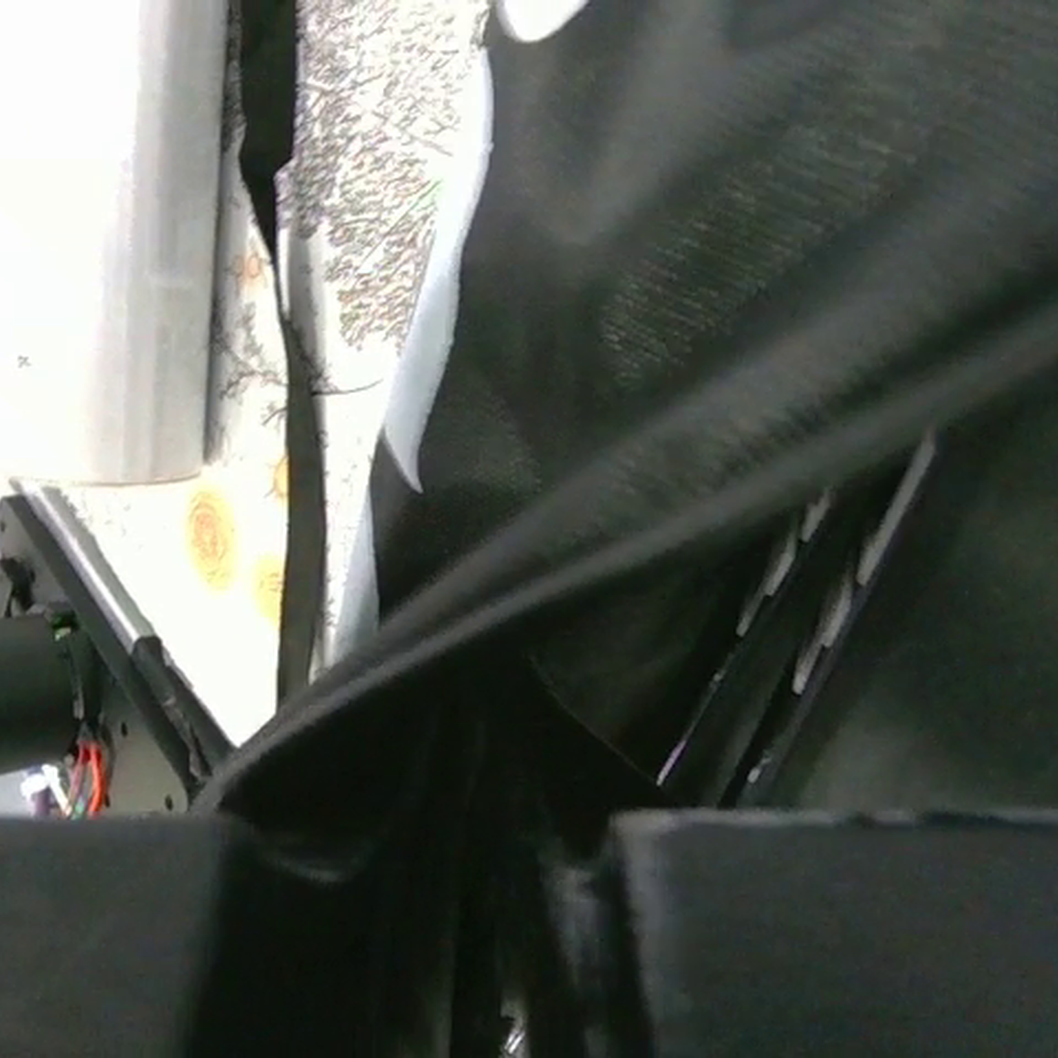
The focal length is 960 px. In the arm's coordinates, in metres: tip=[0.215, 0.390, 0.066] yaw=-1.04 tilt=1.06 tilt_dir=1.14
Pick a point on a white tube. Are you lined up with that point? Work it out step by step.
White tube: pixel (98, 142)
Where the gripper would land, going straight down: (680, 615)
Offset right in the picture ~ -0.176 m
Offset up in the picture ~ 0.125 m
Picture right, in the arm's axes = (cos(yaw), sin(yaw)) = (cos(-1.04), sin(-1.04)) = (0.506, -0.862)
Picture up, in the arm's axes = (-sin(yaw), cos(yaw)) = (0.862, 0.506)
Move = offset right * picture right + offset up * picture up = -0.176 * (0.506, -0.862) + 0.125 * (0.862, 0.506) = (0.019, 0.215) m
Goal = tip + move = (0.215, 0.390) + (0.019, 0.215) = (0.234, 0.605) m
Distance to move = sqrt(0.019**2 + 0.215**2) = 0.216 m
Lined up (within 0.02 m)? 0.216 >= 0.02, so no
